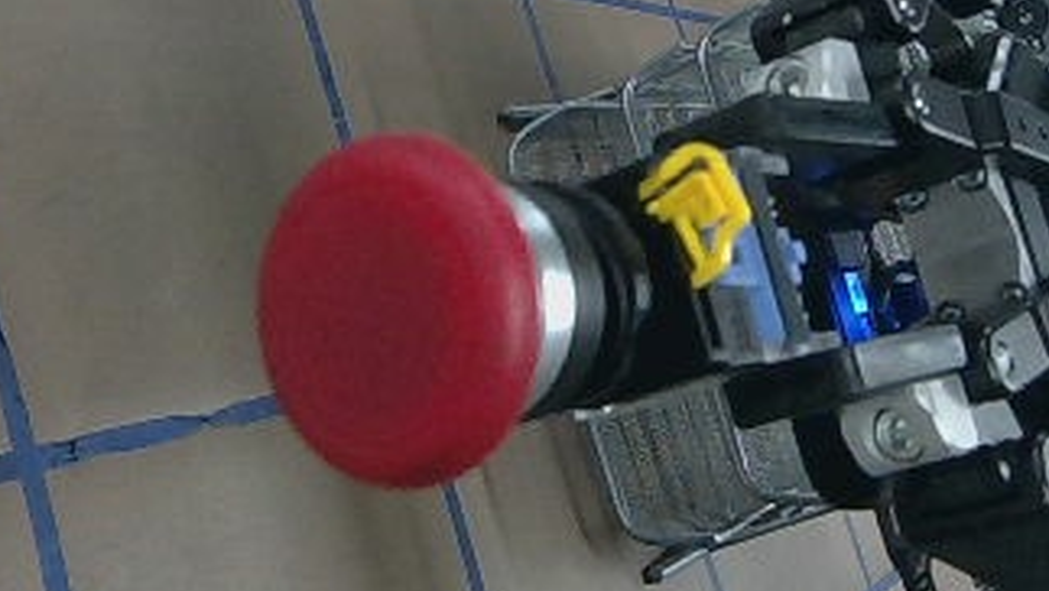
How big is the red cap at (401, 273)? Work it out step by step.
True size ≈ 4.8 cm
Edges: (401, 138), (401, 485)
Size in the image = 485 - 138 = 347 px
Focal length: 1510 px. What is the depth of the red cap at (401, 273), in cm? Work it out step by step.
Distance = focal length × true size / size in the image = 1510 × 4.8 / 347 = 20.9 cm
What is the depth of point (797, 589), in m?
1.04
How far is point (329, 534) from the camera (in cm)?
65.9
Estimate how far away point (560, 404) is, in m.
0.22
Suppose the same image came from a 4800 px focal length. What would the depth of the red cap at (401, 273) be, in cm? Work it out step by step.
Distance = focal length × true size / size in the image = 4800 × 4.8 / 347 = 66.4 cm
